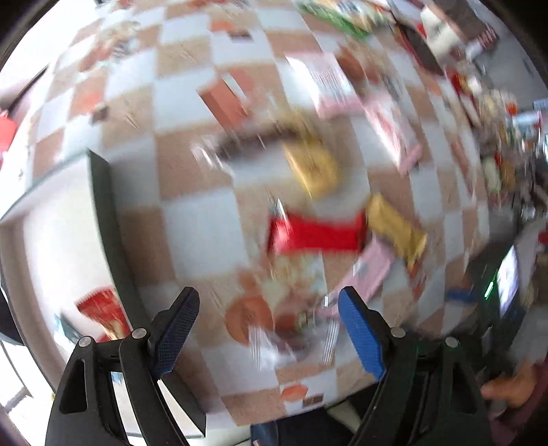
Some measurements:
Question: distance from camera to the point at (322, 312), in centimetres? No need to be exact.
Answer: Approx. 17 centimetres

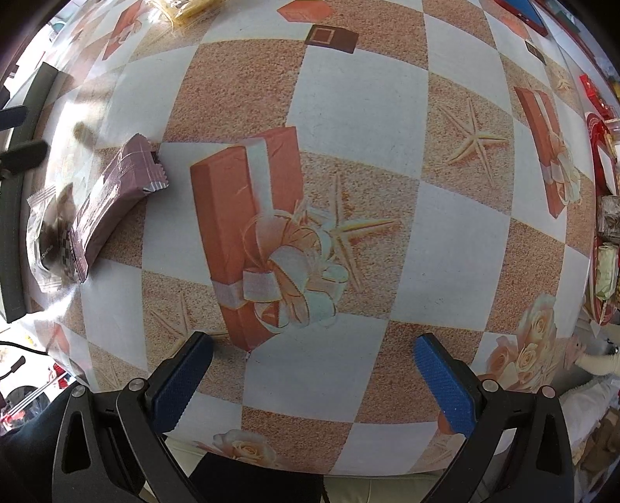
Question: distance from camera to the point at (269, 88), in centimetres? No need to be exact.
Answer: Approx. 10 centimetres

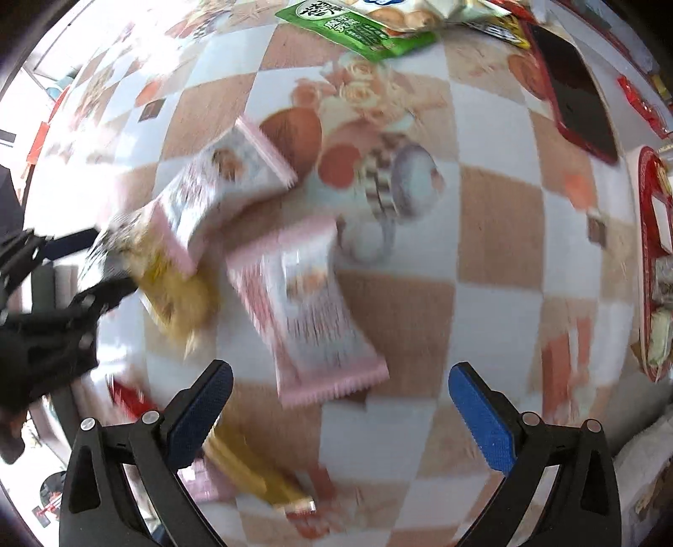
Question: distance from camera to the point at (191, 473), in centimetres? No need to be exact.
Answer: Approx. 15 centimetres

